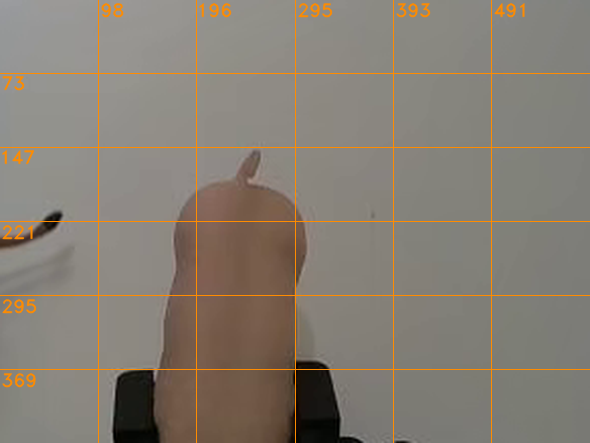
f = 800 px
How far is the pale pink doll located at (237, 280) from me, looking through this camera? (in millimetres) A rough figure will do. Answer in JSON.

{"result_mm": 165}

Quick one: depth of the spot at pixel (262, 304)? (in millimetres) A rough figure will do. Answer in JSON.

{"result_mm": 165}

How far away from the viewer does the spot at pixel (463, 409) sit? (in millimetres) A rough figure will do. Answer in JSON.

{"result_mm": 220}

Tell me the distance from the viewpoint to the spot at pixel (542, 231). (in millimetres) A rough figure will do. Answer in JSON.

{"result_mm": 261}

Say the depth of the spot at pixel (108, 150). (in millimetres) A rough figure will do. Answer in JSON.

{"result_mm": 264}

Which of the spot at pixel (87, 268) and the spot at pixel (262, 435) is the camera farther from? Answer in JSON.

{"result": "spot at pixel (87, 268)"}

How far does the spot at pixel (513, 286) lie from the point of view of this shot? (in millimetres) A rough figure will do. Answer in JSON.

{"result_mm": 247}

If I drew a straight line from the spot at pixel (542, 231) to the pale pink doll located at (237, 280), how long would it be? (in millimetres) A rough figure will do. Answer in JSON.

{"result_mm": 132}

